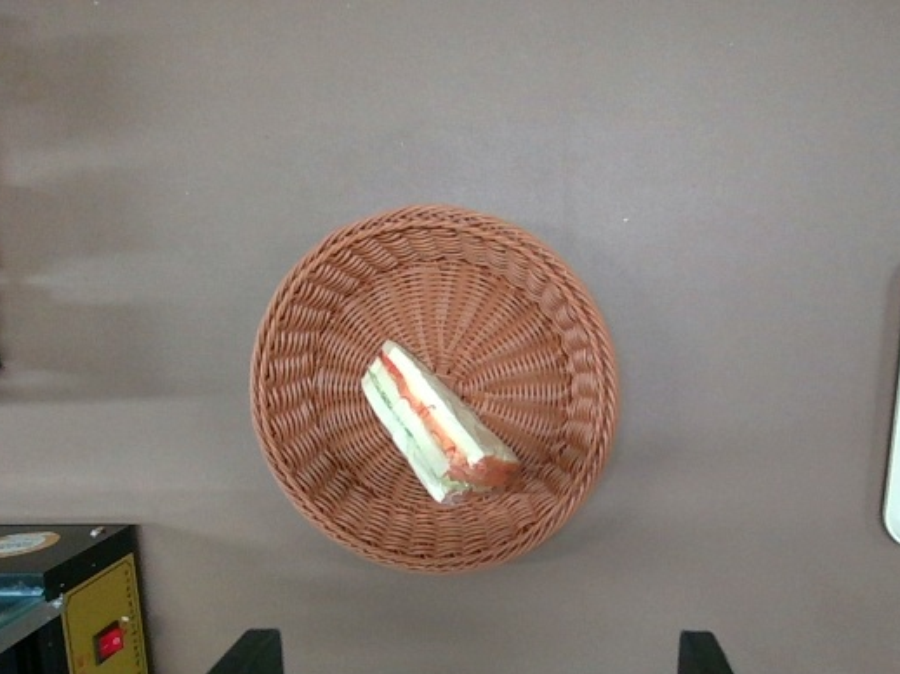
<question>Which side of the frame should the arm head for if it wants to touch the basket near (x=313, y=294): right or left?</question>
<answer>Left</answer>
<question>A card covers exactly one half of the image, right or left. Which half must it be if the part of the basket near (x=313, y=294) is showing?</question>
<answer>Right</answer>
